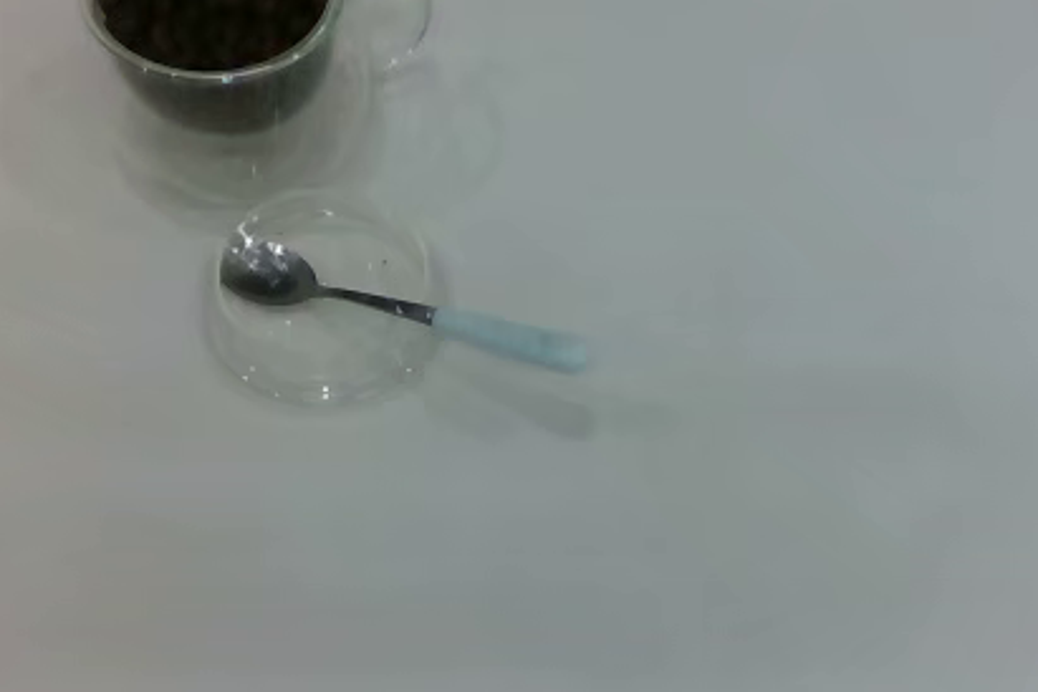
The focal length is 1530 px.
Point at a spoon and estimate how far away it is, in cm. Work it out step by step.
Location: (263, 274)
Opposite edges: (220, 258), (577, 370)
Size in the image = sqrt((577 - 220)^2 + (370 - 258)^2) = 374 px
Actual size: about 13.5 cm
Distance = focal length * actual size / size in the image = 1530 * 13.5 / 374 = 55.2 cm
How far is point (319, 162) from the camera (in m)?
0.582
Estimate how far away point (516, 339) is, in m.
0.539
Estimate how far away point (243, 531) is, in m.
0.504
